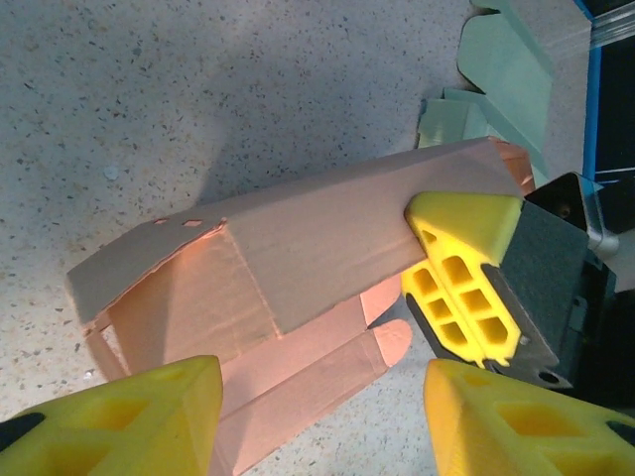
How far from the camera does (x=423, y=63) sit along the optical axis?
1.213ft

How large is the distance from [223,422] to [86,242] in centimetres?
14.0

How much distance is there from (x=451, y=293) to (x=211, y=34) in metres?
0.217

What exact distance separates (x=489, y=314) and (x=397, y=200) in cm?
5.1

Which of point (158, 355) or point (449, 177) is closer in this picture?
point (158, 355)

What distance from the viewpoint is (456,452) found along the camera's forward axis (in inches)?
2.87

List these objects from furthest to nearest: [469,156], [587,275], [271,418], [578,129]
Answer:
[578,129] → [271,418] → [469,156] → [587,275]

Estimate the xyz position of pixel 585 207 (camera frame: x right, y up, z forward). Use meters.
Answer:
(0.127, 0.014, 0.181)

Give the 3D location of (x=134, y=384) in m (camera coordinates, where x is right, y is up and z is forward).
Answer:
(-0.036, -0.029, 0.074)

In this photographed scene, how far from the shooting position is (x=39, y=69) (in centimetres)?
19.1

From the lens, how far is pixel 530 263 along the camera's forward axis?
0.128 m

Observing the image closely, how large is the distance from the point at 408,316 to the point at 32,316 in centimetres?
28.2

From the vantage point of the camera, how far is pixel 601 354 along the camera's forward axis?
12.9cm

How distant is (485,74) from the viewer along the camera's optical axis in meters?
0.404

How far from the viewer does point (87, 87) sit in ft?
0.668

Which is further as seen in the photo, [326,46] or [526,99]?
[526,99]

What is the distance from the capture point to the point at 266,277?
110 millimetres
